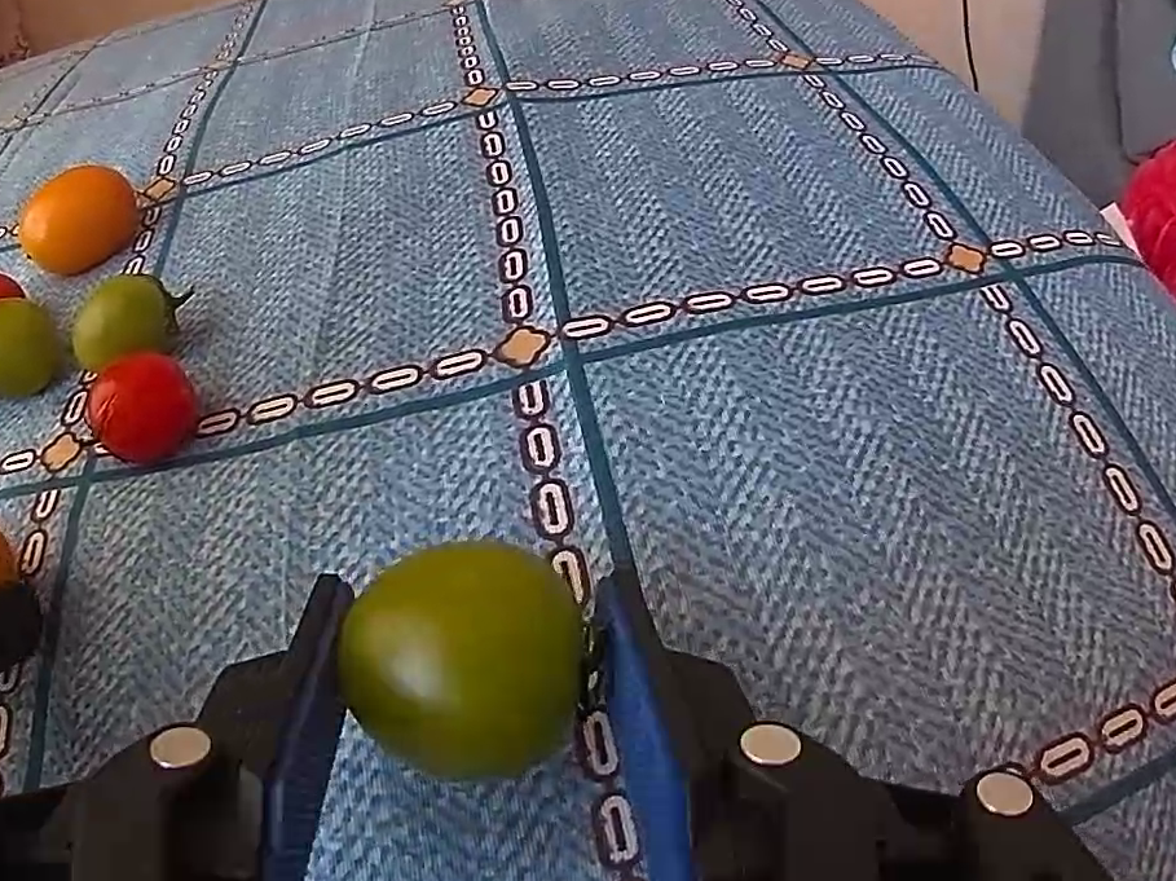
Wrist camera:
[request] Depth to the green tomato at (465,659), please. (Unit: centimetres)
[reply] 9.5
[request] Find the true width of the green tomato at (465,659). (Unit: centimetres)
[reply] 3.4
